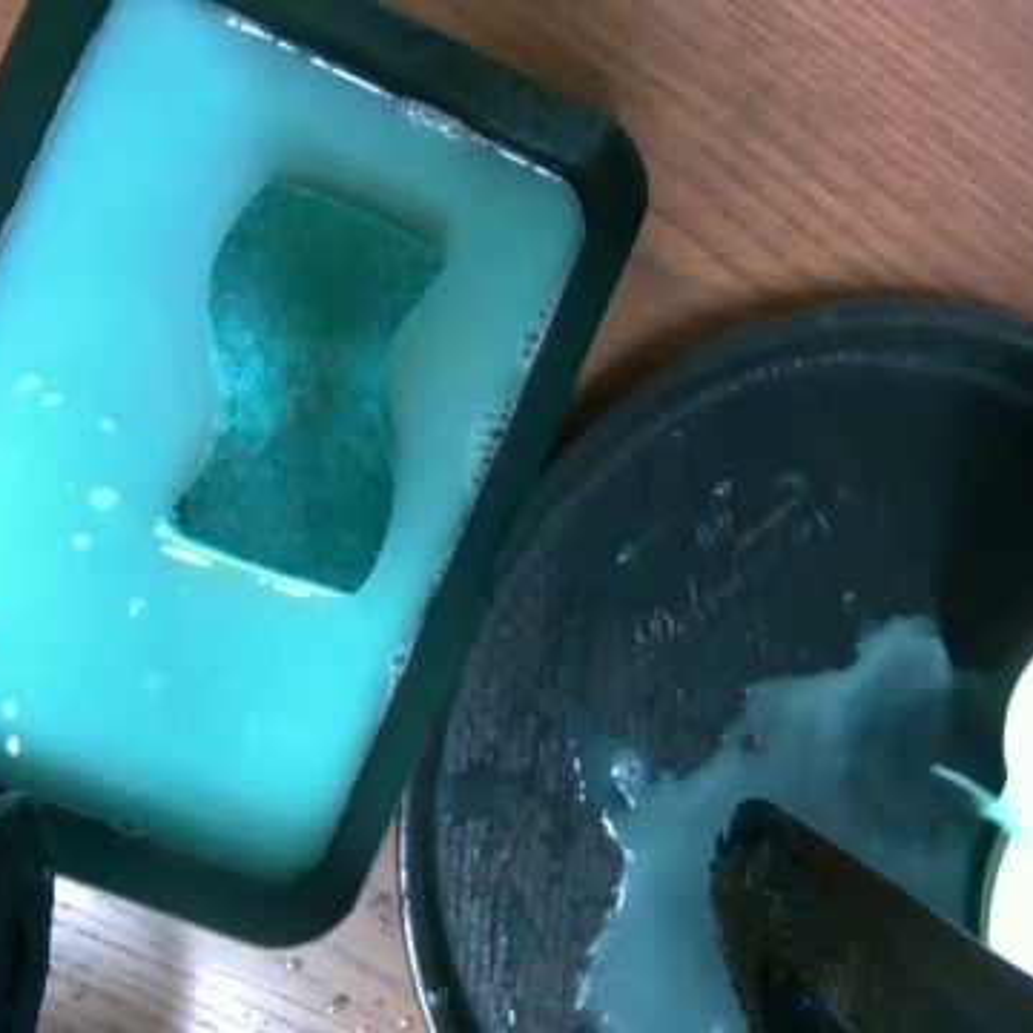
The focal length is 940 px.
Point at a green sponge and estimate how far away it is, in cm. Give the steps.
Location: (308, 374)
Opposite edges: (266, 566), (340, 200)
Size in the image = sqrt((340 - 266)^2 + (566 - 200)^2) = 373 px
True size: about 11.4 cm
Distance from the camera = focal length * true size / size in the image = 940 * 11.4 / 373 = 28.7 cm
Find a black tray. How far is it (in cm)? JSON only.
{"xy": [810, 761], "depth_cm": 33.8}
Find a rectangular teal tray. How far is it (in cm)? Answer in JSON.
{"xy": [7, 621], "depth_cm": 29.2}
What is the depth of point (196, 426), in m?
0.30
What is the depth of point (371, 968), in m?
0.32
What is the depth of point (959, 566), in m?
0.34
